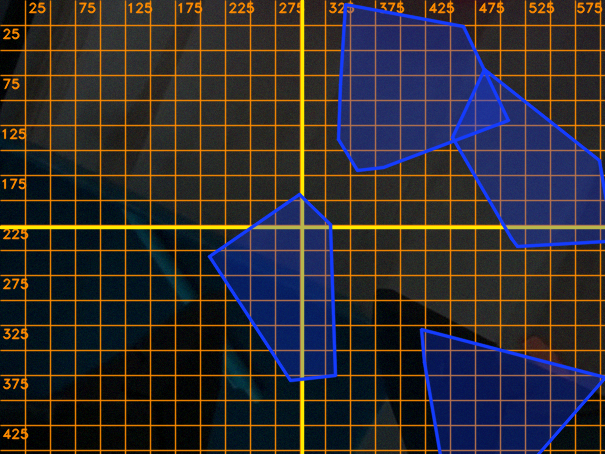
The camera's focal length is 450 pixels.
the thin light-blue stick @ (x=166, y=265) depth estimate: 250 millimeters
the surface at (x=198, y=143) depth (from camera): 251 millimeters
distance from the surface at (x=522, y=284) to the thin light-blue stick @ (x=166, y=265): 191 millimeters
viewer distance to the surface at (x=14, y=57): 255 millimeters
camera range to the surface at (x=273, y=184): 248 millimeters
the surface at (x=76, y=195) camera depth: 257 millimeters
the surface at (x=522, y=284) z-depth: 239 millimeters
